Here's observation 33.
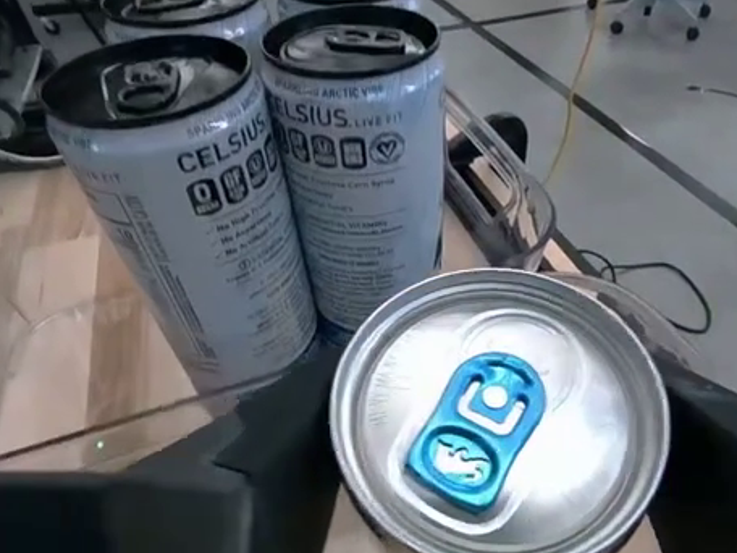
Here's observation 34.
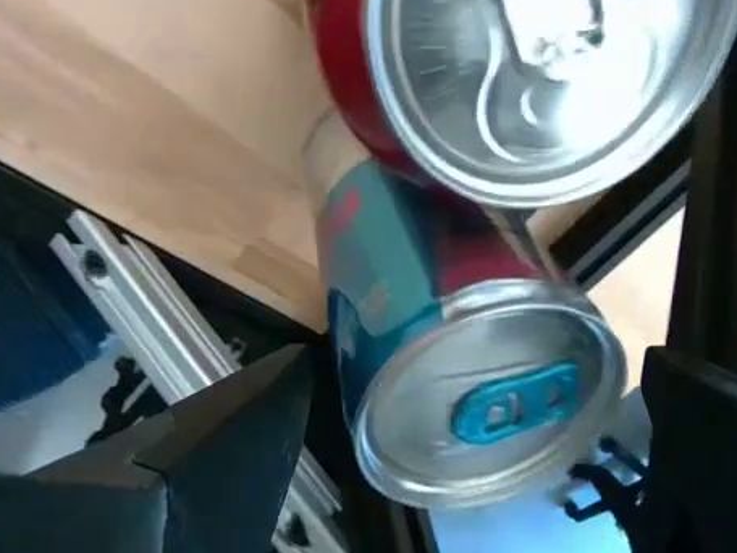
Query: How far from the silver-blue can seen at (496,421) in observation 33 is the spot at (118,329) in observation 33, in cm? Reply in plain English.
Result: The silver-blue can seen at (496,421) in observation 33 lies at a distance from the spot at (118,329) in observation 33 of about 27.7 centimeters.
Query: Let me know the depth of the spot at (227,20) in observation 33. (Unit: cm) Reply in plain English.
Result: Looking through the camera, the spot at (227,20) in observation 33 is about 18.9 centimeters away.
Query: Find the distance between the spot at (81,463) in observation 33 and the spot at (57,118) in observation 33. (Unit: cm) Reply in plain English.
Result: The direct distance between the spot at (81,463) in observation 33 and the spot at (57,118) in observation 33 works out to 17.1 centimeters.
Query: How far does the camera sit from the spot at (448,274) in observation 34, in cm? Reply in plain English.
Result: Along the camera's viewing axis, the spot at (448,274) in observation 34 is 9.3 centimeters out.
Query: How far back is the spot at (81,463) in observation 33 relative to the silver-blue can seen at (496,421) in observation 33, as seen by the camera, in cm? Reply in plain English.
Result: The spot at (81,463) in observation 33 is farther from the camera than the silver-blue can seen at (496,421) in observation 33 by 17.0 centimeters.
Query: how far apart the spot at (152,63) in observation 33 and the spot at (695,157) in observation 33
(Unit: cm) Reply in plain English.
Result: The direct distance between the spot at (152,63) in observation 33 and the spot at (695,157) in observation 33 works out to 220.8 centimeters.
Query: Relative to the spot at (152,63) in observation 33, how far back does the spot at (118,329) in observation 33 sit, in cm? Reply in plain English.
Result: The distance from the camera to the spot at (118,329) in observation 33 minus the distance to the spot at (152,63) in observation 33 comes out to 14.5 centimeters.
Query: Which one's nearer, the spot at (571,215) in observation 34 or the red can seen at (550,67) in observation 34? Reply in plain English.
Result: The nearer to the camera, of the spot at (571,215) in observation 34 and the red can seen at (550,67) in observation 34, is the red can seen at (550,67) in observation 34.
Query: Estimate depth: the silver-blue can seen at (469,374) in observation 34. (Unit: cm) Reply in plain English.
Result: In camera coordinates, the silver-blue can seen at (469,374) in observation 34 has a depth of 9.4 centimeters.
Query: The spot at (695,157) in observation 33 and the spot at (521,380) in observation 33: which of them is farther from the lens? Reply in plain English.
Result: For the spot at (695,157) in observation 33 versus the spot at (521,380) in observation 33, the deeper object is the spot at (695,157) in observation 33.
